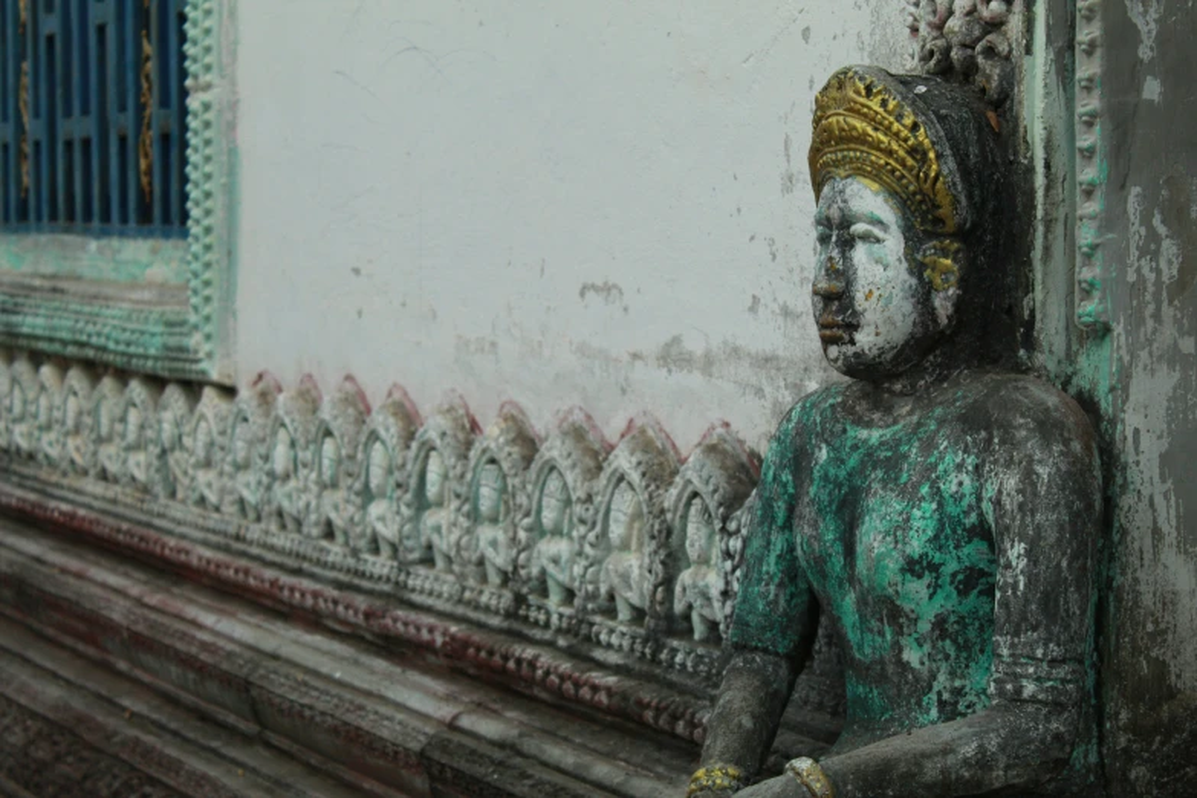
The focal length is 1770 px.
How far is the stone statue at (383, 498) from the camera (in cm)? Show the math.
Endpoints: (376, 437), (384, 558)
Actual size ~ 26.8 cm
Size in the image = sqrt((384 - 376)**2 + (558 - 437)**2) = 121 px
Distance = focal length * actual size / size in the image = 1770 * 26.8 / 121 = 392.0 cm
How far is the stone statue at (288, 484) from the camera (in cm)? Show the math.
Endpoints: (287, 426), (287, 531)
Actual size ~ 25.3 cm
Size in the image = 531 - 426 = 105 px
Distance = focal length * actual size / size in the image = 1770 * 25.3 / 105 = 426.5 cm
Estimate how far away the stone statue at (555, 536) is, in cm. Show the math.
Endpoints: (556, 468), (551, 604)
Actual size ~ 25.7 cm
Size in the image = sqrt((556 - 551)**2 + (604 - 468)**2) = 136 px
Distance = focal length * actual size / size in the image = 1770 * 25.7 / 136 = 334.5 cm
